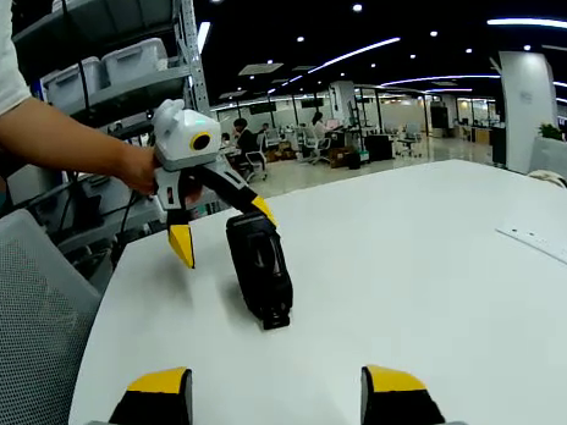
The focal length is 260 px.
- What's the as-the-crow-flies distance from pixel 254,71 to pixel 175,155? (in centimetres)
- 577.3 cm
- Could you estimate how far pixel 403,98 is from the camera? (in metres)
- 5.543 m
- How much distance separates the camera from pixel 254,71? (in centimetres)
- 513.6 cm
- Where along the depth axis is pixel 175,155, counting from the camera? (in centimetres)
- 28.7 cm
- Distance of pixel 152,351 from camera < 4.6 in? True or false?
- False
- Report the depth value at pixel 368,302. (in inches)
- 8.8 in
